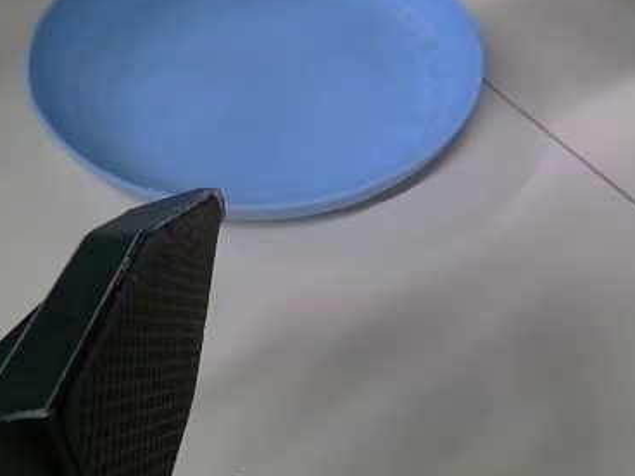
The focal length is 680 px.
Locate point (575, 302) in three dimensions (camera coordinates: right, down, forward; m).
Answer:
(0.093, 0.023, 0.243)

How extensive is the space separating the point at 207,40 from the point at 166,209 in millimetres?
256

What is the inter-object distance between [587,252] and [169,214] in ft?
0.694

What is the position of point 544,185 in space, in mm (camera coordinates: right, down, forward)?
(95, -22, 278)

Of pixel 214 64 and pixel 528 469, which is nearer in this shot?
pixel 528 469

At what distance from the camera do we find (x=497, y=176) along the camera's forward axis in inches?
11.01

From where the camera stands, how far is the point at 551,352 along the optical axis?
23.0 cm

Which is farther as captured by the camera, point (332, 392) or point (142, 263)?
point (332, 392)

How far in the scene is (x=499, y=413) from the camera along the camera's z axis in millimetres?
216

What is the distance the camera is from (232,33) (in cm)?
33.0

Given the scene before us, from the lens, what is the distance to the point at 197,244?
9.3 cm

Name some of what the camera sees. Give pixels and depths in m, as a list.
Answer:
- plate [256, 69]: 0.314 m

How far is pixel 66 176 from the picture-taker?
0.267 m

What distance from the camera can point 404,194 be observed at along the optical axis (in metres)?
0.270

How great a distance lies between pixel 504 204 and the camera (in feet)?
0.885

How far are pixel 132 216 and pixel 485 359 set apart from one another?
16.5cm

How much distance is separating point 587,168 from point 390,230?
3.81 inches

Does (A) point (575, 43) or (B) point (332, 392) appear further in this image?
(A) point (575, 43)
